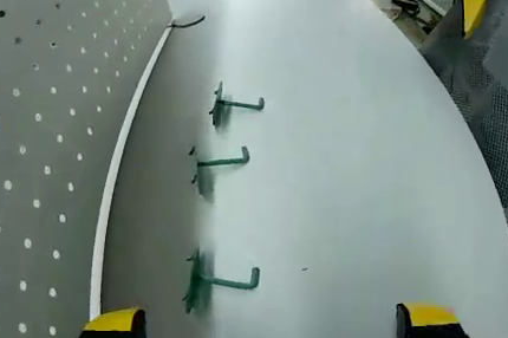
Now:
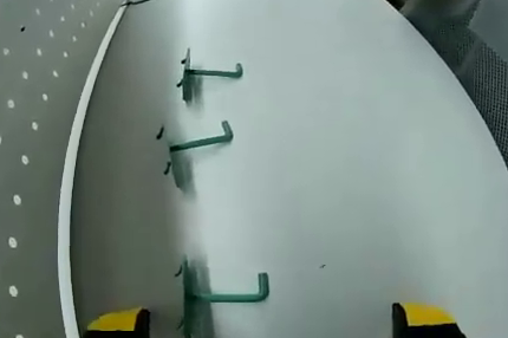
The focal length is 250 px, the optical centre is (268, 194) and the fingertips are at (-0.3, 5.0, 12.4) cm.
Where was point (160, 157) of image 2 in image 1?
[189, 169]
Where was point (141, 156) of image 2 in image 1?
[174, 167]
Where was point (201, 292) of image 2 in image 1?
[206, 275]
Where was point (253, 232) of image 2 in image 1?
[254, 234]
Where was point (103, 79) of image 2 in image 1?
[146, 101]
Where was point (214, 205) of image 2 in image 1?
[228, 209]
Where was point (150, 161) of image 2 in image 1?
[182, 171]
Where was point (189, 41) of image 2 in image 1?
[223, 73]
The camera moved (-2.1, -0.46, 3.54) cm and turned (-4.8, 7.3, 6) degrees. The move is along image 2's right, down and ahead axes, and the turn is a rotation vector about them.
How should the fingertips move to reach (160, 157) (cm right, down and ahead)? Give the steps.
Same point in image 1: (189, 169)
Lens distortion: too large to triangulate
Depth by eye ≈ 14.8 cm
Right of the camera ≈ -6.9 cm
Down from the camera ≈ -2.3 cm
From the fingertips = (right, down, depth) - fingertips = (-6.9, -2.3, 14.8) - (-0.3, 5.0, 12.4) = (-6.6, -7.3, 2.4) cm
Between the fingers? no
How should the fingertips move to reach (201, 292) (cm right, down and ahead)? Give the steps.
Same point in image 1: (206, 275)
Lens distortion: too large to triangulate
Depth by eye ≈ 12.0 cm
Right of the camera ≈ -3.5 cm
Down from the camera ≈ 5.1 cm
From the fingertips = (right, down, depth) - fingertips = (-3.5, 5.1, 12.0) - (-0.3, 5.0, 12.4) = (-3.2, 0.1, -0.4) cm
Between the fingers? maybe
